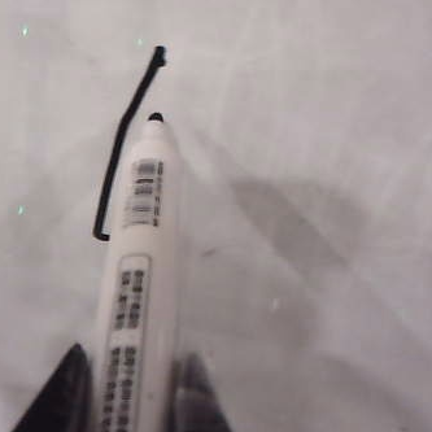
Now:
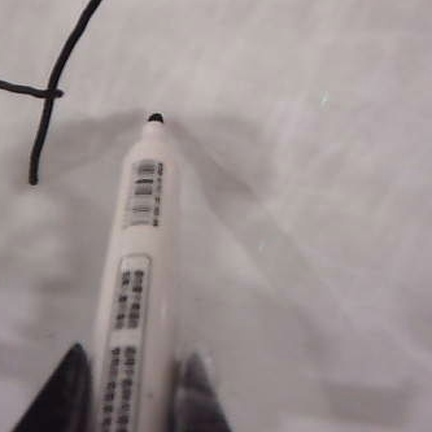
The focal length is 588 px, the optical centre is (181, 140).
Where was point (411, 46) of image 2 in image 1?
out of view
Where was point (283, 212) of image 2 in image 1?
out of view
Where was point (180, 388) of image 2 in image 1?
on the gripper
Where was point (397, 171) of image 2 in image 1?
out of view
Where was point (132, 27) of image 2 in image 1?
[356, 133]
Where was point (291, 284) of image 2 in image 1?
out of view
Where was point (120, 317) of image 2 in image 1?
on the gripper
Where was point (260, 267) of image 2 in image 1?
out of view
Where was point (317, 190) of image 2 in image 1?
out of view
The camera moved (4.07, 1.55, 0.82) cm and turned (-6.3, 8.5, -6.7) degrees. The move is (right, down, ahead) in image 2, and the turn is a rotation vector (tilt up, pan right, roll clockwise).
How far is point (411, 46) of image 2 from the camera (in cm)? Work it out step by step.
Match in image 1: out of view, so can't triangulate
Depth ≈ 16.1 cm
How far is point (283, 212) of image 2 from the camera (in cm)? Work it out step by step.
Match in image 1: out of view, so can't triangulate
Depth ≈ 18.8 cm
